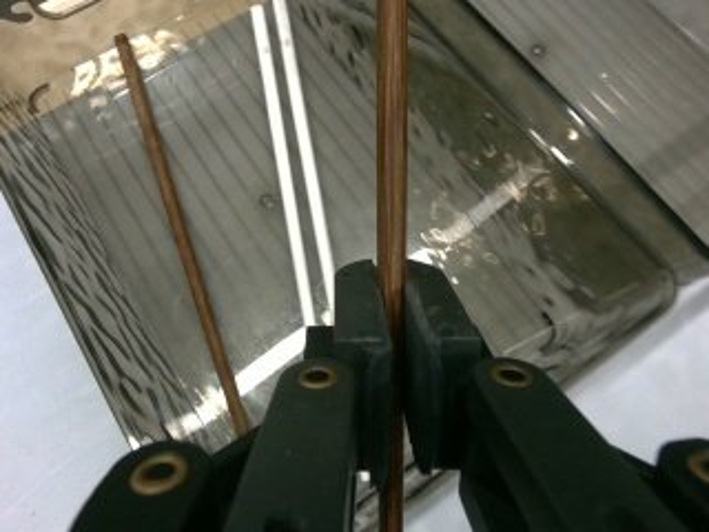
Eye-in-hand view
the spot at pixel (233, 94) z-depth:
248 millimeters.
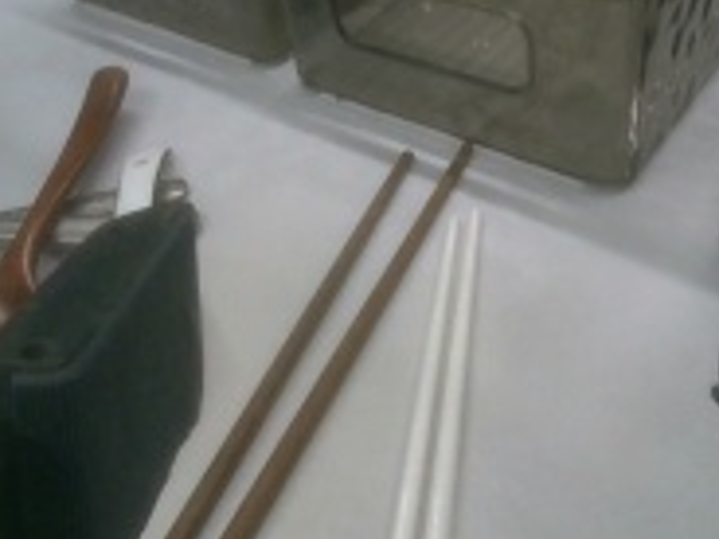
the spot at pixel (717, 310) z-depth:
248 millimeters.
